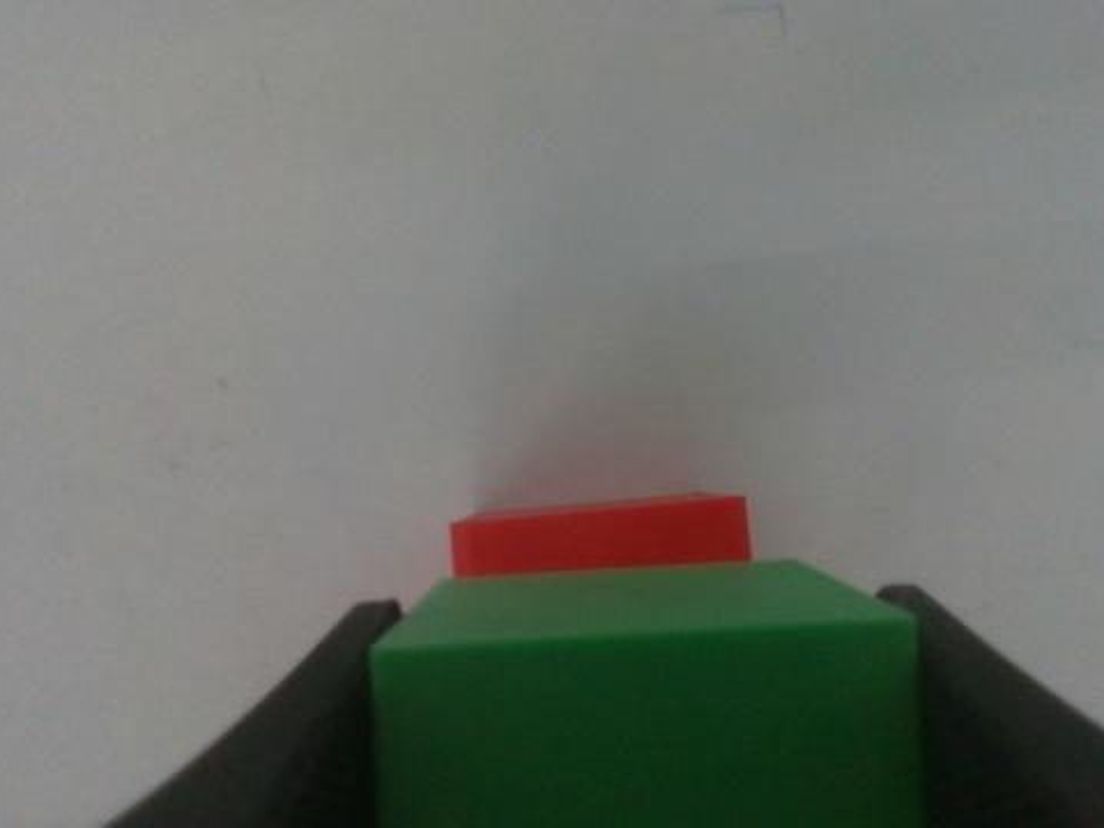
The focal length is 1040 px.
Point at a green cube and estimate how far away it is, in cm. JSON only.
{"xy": [684, 698], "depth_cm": 10.2}
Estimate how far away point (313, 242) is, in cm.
21.7
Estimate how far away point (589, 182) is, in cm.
22.2
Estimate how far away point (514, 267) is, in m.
0.219
